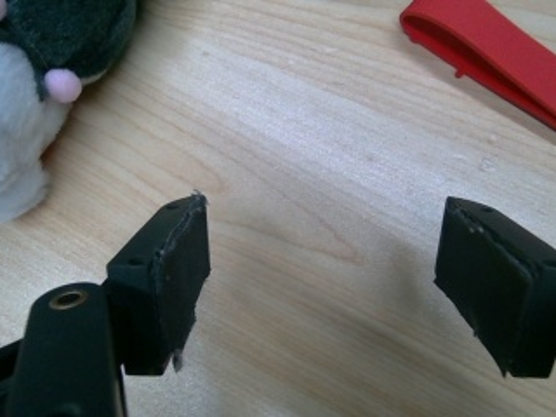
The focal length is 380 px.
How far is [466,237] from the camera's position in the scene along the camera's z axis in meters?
0.083

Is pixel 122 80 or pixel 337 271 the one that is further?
pixel 122 80

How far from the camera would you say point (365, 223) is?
119 mm

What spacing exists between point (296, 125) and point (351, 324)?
6.7 centimetres

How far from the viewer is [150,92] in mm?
138

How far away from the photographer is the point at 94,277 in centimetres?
12.2

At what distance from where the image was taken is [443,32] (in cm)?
13.1

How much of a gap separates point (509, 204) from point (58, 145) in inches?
6.05

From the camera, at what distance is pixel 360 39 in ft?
0.450

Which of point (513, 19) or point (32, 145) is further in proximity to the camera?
point (513, 19)

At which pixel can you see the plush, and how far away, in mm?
(4, 79), 100 mm

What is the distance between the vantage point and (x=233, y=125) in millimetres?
132

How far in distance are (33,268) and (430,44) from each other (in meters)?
0.154

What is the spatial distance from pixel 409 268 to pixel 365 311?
1.9 centimetres

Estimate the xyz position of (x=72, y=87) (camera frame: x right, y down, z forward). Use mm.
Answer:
(-63, -37, 117)

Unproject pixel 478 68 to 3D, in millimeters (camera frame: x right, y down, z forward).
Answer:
(70, -49, 128)

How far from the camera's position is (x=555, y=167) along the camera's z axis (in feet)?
0.392
